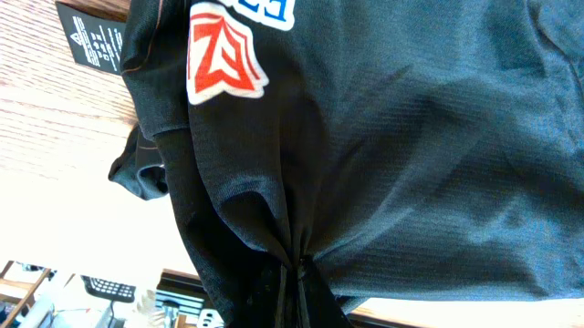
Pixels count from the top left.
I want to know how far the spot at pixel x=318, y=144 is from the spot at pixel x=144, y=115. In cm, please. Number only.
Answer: 8.1
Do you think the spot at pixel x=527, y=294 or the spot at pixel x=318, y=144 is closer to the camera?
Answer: spot at pixel x=318, y=144
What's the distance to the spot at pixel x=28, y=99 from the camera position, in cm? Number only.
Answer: 17.6
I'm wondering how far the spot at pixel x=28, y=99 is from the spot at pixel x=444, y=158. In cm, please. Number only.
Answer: 24.6
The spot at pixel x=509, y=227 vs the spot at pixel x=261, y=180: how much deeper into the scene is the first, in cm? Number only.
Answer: 6.2
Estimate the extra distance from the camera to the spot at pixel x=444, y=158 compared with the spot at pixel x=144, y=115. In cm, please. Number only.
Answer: 4.0
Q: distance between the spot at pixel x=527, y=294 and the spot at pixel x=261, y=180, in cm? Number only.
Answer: 21.5
